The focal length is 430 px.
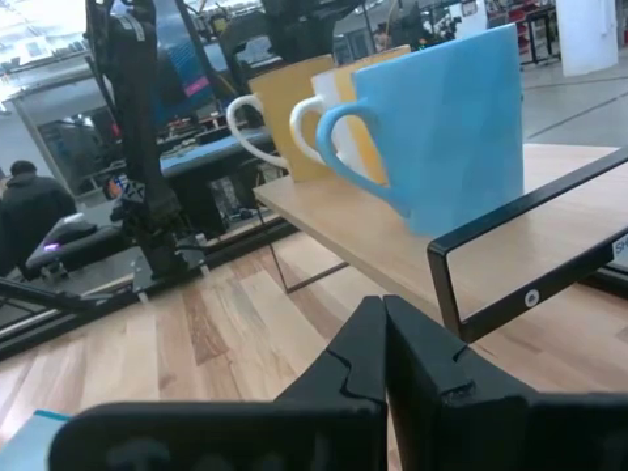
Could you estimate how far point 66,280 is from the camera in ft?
3.226

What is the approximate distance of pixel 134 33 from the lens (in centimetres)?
56.1

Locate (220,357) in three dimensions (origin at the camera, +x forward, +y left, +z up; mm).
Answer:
(479, 104, -137)

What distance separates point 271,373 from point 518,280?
302 millimetres

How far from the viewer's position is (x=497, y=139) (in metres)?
0.206

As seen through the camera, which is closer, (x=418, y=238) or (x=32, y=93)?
(x=418, y=238)

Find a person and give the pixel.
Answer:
(29, 202)

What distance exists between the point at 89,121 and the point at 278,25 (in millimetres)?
4187

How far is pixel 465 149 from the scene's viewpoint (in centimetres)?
20.6

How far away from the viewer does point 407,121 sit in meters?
0.208

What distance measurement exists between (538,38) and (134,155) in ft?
20.954

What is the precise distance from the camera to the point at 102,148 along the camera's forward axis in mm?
4143

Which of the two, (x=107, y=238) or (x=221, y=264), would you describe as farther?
(x=107, y=238)

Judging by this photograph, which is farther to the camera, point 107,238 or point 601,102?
point 601,102

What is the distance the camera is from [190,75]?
99.1 centimetres

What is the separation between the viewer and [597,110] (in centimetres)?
375.2

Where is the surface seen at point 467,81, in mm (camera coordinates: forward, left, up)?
(192, -71, 71)

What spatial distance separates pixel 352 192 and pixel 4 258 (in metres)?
4.438
